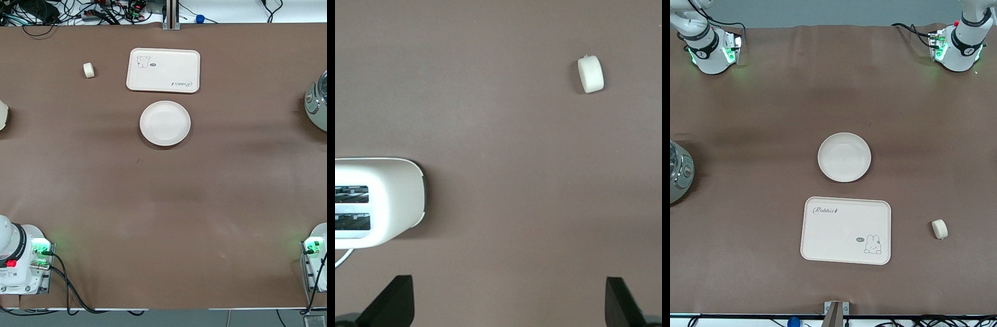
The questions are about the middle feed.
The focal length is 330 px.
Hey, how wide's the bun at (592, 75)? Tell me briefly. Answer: Edge to edge, the bun at (592, 75) spans 1.6 inches.
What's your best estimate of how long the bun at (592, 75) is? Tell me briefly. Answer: Lengthwise, the bun at (592, 75) comes in at around 2.6 inches.
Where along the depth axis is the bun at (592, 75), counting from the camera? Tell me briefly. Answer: The bun at (592, 75) sits 22.4 inches from the camera.
